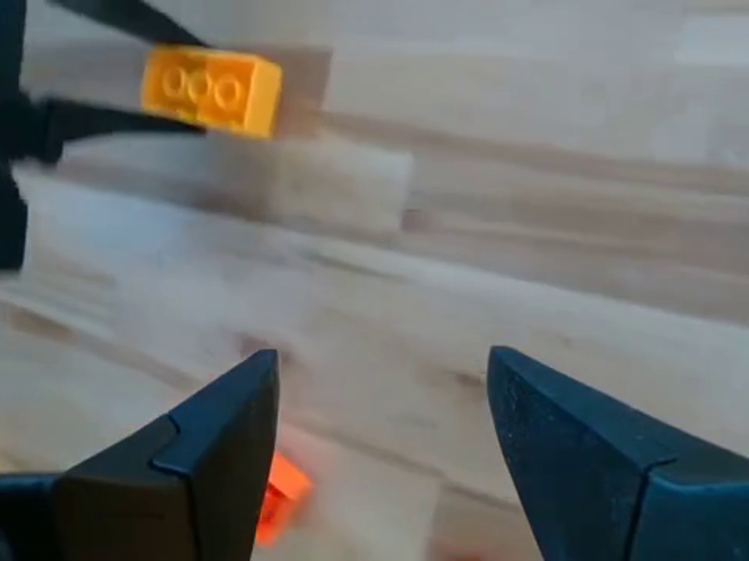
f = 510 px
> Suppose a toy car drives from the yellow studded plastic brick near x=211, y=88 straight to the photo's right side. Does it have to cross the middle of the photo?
Yes
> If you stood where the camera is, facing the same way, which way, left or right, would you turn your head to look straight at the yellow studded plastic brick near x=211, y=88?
Left
